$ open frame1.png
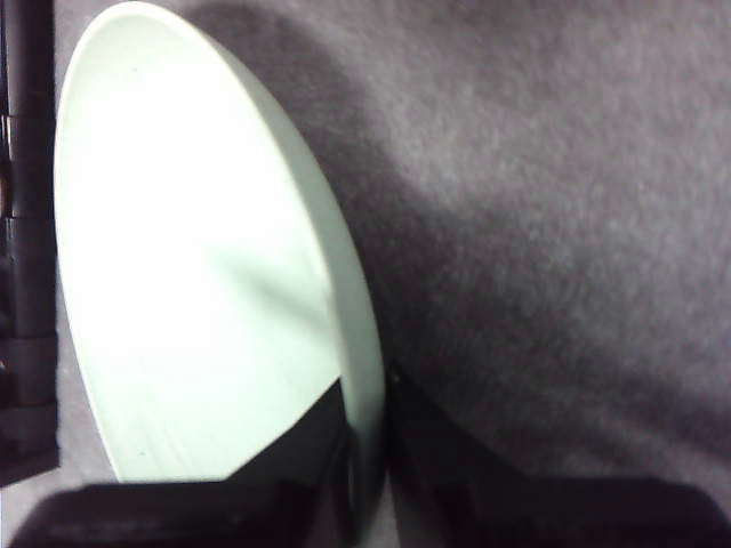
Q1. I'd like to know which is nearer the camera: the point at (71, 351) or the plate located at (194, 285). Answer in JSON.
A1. {"value": "plate located at (194, 285)"}

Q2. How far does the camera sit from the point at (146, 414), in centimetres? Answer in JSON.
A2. {"value_cm": 22.7}

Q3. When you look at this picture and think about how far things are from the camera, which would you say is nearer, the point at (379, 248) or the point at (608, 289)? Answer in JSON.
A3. {"value": "point at (608, 289)"}

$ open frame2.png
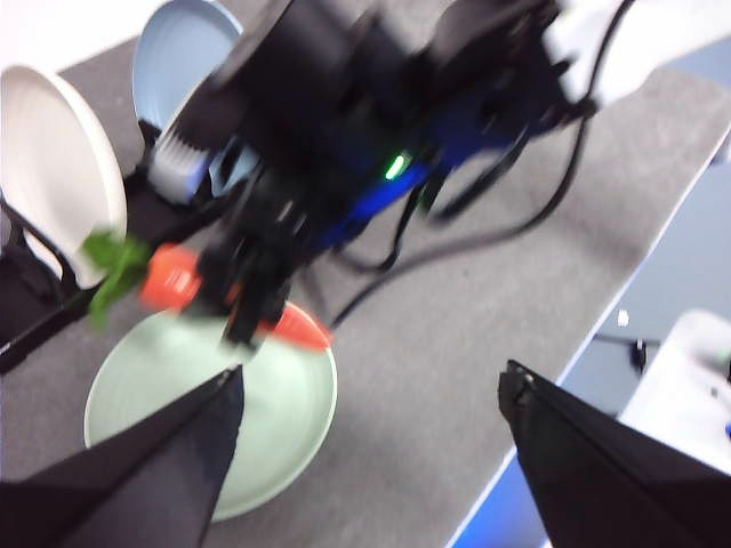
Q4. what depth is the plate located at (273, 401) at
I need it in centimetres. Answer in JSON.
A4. {"value_cm": 44.7}

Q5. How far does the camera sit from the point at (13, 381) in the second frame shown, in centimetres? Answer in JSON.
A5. {"value_cm": 45.8}

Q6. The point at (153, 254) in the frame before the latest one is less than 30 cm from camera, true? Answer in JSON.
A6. {"value": true}

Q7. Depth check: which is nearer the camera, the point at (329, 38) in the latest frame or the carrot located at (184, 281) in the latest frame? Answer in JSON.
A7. {"value": "point at (329, 38) in the latest frame"}

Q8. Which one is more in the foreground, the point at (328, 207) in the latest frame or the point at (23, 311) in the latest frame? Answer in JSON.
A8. {"value": "point at (328, 207) in the latest frame"}

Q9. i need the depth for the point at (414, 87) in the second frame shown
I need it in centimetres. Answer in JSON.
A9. {"value_cm": 24.0}

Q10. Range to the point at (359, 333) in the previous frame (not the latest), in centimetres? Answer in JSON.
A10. {"value_cm": 10.3}

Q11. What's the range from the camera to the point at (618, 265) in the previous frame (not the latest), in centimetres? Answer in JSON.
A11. {"value_cm": 11.0}

